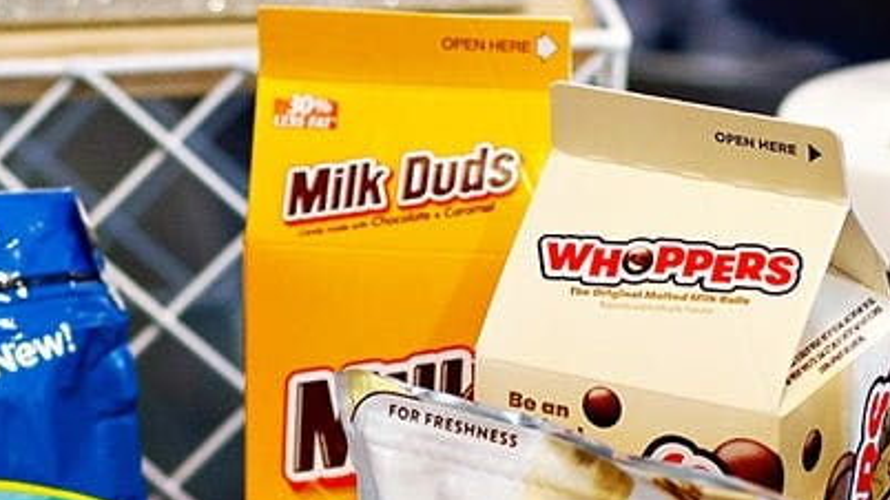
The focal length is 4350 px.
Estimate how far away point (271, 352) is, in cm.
120.1
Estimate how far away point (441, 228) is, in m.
1.179
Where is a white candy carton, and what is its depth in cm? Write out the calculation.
Pixel: (698, 297)
Edges: (543, 169), (871, 448)
Apparent size = √((871 - 543)² + (448 - 169)²) = 431 px
Actual size ≈ 11.0 cm
Distance = focal length × actual size / apparent size = 4350 × 11.0 / 431 = 111.0 cm
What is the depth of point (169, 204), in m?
1.547
